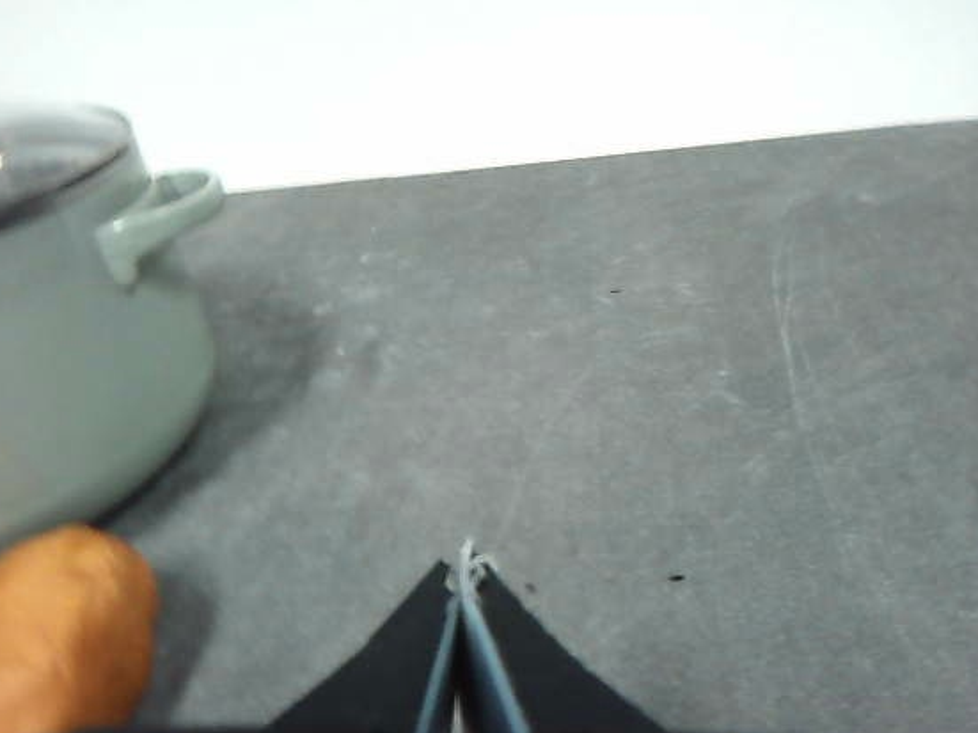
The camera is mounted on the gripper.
Is a left pan the correct fix for the oval orange-brown potato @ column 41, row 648 being off-centre? yes
Which sideways direction, right or left, would bring the gripper nearer to the oval orange-brown potato as the camera sees it? left
